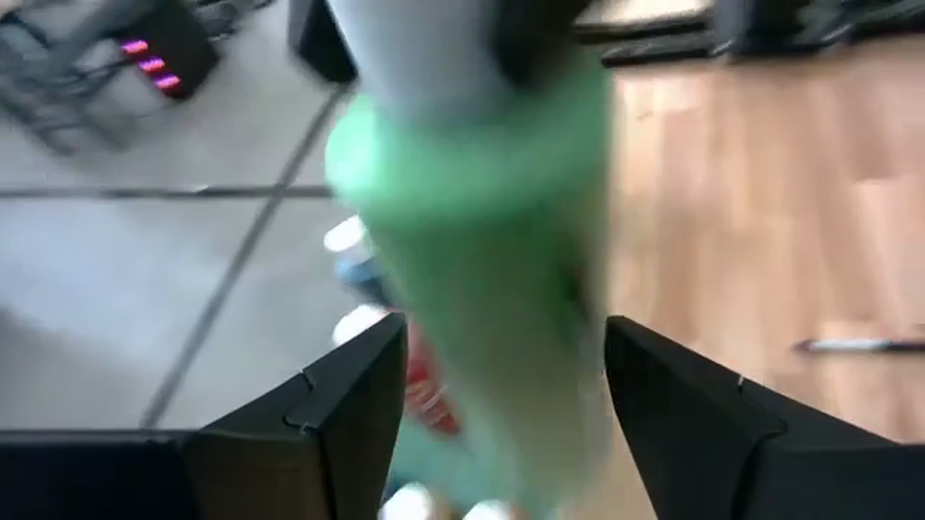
gap between jaw tips and the green bottle @ (477, 194)? Use inches.
About 2.1 inches straight-line.
Going 20 inches along the direction the fingers point: short of the white cap @ (344, 239) still? Return a boolean.
False
Estimate how far the white cap @ (344, 239) sits to the left or right of the gripper tips. Use inches.
Just about 3.8 inches to the left.
